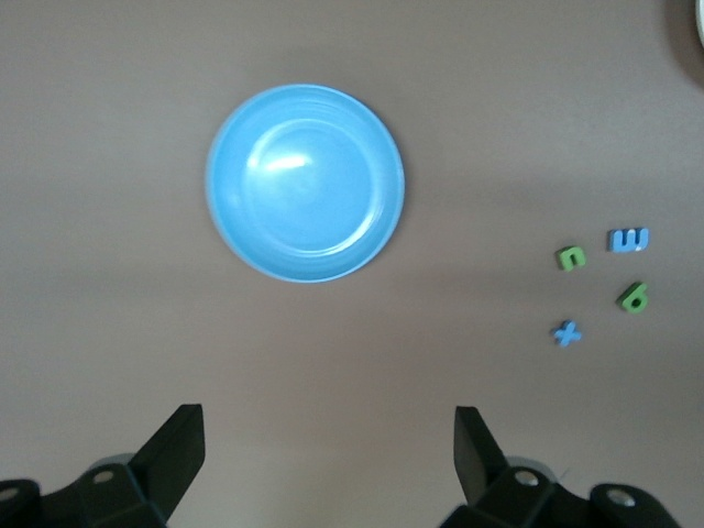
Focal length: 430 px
Robot, how far are your fingertips from the blue plate located at [304, 186]? Roughly is fine. 326mm
